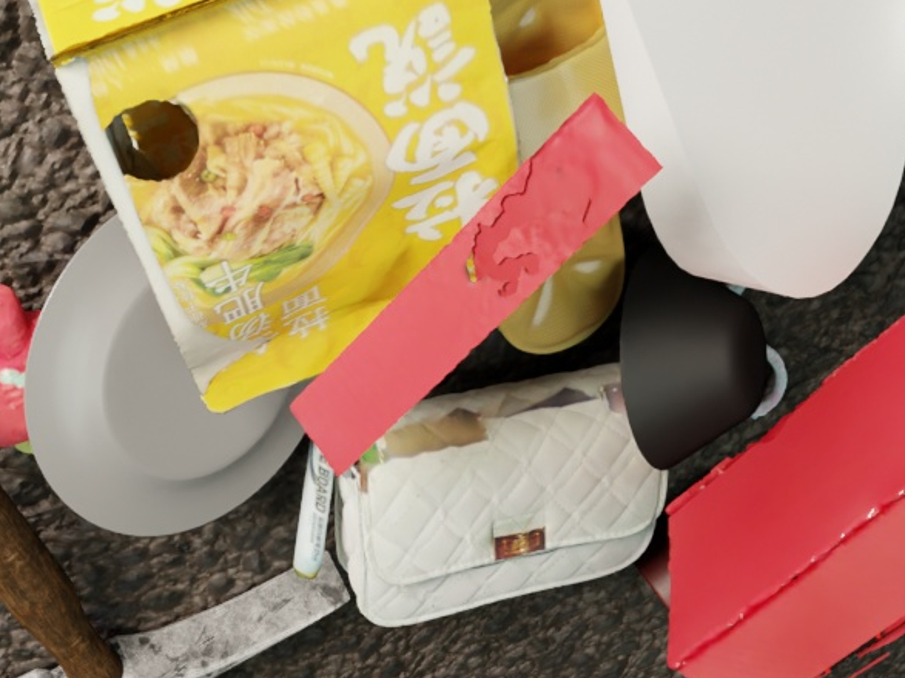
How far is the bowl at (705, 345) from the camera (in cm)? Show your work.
Opposite edges: (656, 247), (658, 469)
True span ≈ 12.2 cm
Apparent span = √((658 - 656)² + (469 - 247)²) = 222 px
Focal length ≈ 1410 px
Distance = focal length · true span / apparent span = 1410 · 12.2 / 222 = 77.5 cm
